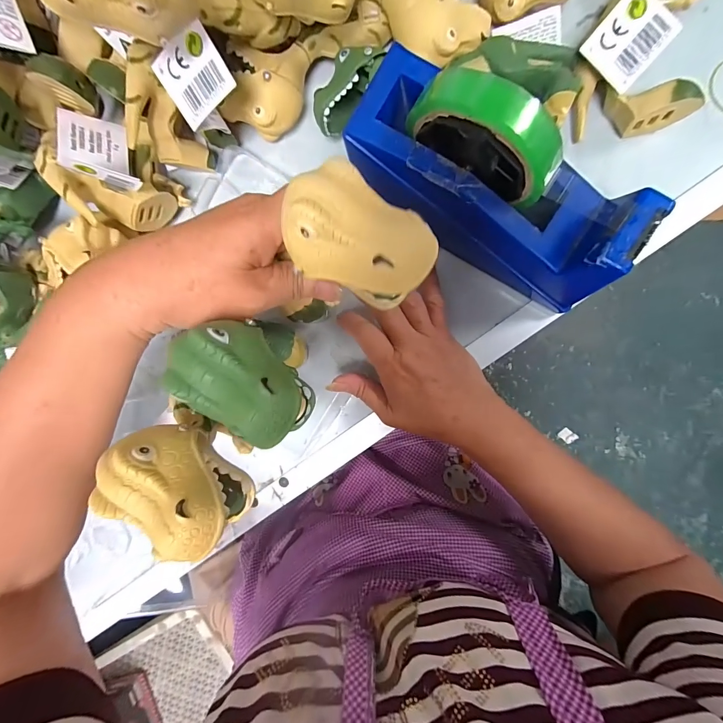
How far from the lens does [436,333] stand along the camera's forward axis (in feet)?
0.913

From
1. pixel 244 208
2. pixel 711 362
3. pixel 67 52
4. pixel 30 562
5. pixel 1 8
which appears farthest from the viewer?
pixel 711 362

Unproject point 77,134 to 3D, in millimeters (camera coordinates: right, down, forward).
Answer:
(-224, -179, 274)

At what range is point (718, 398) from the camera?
0.908 metres

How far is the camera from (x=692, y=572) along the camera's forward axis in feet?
0.836

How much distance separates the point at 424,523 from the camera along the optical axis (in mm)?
360

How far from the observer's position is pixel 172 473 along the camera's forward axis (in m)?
0.163

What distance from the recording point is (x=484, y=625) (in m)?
0.211

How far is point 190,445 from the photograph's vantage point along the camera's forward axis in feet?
0.577

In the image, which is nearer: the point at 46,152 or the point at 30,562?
the point at 30,562

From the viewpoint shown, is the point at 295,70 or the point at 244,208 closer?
the point at 244,208

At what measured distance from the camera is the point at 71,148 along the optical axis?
269 millimetres

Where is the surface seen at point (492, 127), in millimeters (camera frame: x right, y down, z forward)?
(67, -120, 178)

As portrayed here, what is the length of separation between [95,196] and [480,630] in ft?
1.377

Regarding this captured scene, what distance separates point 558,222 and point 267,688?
1.109ft

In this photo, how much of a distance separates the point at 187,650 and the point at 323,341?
26.41 inches

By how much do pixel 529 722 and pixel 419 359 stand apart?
0.671 ft

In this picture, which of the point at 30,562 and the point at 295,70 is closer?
the point at 30,562

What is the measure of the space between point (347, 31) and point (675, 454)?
1.154 m

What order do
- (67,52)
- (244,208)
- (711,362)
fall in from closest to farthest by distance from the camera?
(244,208) → (67,52) → (711,362)

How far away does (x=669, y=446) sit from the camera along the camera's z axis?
0.905 m

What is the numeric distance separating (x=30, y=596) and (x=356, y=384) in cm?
23.8

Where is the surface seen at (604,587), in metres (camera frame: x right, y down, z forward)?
(0.195, 0.182, 0.279)
